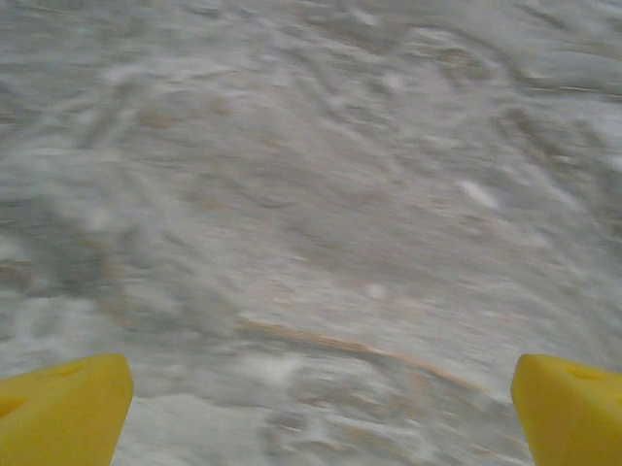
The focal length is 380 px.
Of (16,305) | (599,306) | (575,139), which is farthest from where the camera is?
(575,139)

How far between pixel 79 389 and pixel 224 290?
0.157 meters

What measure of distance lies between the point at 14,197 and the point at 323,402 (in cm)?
22.1

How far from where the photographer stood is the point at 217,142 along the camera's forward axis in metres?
0.262

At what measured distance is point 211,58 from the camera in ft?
0.927

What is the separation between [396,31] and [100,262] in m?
0.293

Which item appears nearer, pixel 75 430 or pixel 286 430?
pixel 75 430

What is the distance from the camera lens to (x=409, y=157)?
11.31 inches

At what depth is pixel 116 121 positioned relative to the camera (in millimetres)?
253

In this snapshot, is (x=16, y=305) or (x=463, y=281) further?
(x=463, y=281)

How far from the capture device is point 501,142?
30.9 cm

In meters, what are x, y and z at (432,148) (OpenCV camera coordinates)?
(0.091, -0.066, 0.294)

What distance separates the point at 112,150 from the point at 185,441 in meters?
0.182

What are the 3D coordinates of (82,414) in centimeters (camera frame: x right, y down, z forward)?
(-4.7, 3.6, 7.6)

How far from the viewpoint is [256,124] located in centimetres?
27.2

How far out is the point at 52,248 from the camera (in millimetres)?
221

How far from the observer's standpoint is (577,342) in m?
0.265

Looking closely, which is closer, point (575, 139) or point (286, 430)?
point (286, 430)

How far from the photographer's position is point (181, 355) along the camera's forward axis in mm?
216

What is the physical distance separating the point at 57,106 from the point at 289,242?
177 mm

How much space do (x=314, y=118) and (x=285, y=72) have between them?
46mm

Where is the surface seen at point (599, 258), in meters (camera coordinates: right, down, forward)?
(0.219, 0.019, 0.291)

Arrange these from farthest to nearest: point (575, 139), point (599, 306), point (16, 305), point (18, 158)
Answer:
point (575, 139) → point (599, 306) → point (18, 158) → point (16, 305)
